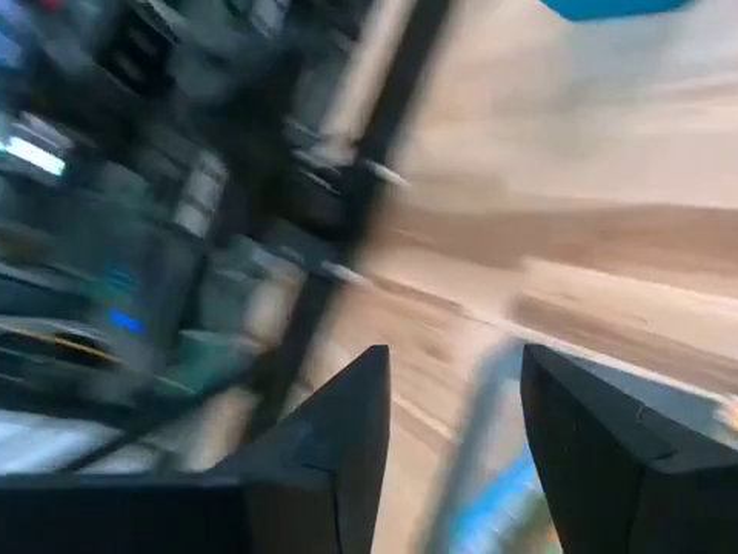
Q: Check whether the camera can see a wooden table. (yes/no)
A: yes
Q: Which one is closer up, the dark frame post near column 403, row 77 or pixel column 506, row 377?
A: pixel column 506, row 377
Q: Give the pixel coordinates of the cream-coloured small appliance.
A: no cream-coloured small appliance visible
